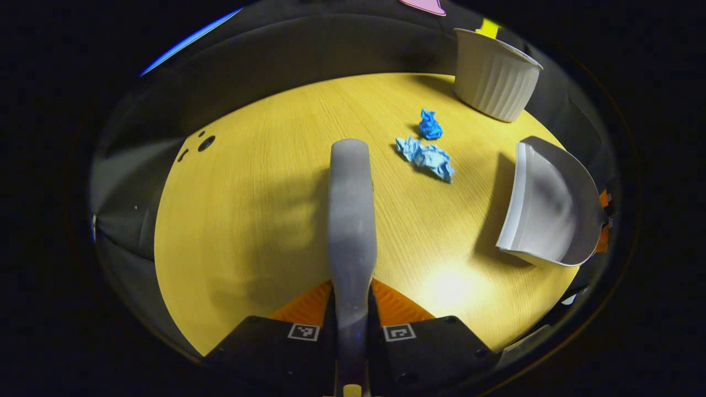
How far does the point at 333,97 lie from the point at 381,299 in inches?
14.74

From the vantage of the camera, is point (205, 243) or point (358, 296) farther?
point (205, 243)

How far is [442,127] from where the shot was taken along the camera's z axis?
24.2cm

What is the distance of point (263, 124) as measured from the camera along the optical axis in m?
0.274

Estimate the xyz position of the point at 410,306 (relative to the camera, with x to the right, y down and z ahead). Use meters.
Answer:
(0.038, 0.078, 0.093)

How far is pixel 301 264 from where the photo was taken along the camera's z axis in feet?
0.558

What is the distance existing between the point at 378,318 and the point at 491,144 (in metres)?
0.340

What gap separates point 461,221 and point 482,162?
124mm

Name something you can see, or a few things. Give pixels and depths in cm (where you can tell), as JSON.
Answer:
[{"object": "light blue crumpled paper", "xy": [427, 157], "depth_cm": 19.6}, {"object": "yellow wood-grain desktop", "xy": [248, 220], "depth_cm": 19.5}, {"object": "darker blue crumpled paper", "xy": [430, 125], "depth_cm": 21.2}, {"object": "white ribbed garbage bin", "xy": [493, 74]}, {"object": "small broom", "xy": [349, 220]}, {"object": "dustpan", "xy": [551, 204]}]

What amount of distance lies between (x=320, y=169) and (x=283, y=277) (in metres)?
0.154

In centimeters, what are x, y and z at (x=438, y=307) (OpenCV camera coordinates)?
(9.2, 12.7, 14.0)

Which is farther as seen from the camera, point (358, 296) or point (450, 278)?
point (450, 278)

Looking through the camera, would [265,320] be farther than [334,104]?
No

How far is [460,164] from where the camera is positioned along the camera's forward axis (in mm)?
212

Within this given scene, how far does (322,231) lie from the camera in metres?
0.185

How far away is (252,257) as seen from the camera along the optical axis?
17.5 cm

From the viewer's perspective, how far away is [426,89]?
0.301 meters

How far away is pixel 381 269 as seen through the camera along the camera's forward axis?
0.539 ft
